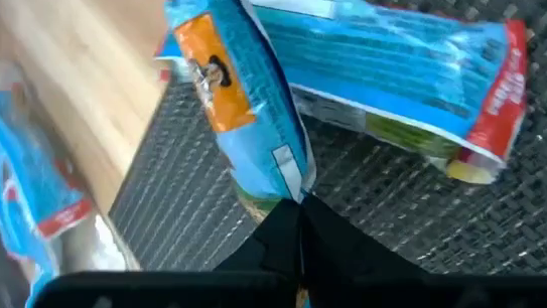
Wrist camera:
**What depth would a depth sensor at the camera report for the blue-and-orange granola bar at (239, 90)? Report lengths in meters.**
0.093 m

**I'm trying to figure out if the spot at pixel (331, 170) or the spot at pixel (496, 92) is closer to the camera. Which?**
the spot at pixel (496, 92)

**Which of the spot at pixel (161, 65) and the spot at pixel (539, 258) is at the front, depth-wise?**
the spot at pixel (539, 258)

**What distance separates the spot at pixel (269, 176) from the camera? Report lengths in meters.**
0.096 m

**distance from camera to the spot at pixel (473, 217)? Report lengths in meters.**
0.100 m

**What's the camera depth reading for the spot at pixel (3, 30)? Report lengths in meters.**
0.265 m

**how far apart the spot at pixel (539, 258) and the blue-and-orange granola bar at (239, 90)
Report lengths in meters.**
0.098 m

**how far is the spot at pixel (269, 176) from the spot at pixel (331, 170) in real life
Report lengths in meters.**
0.036 m

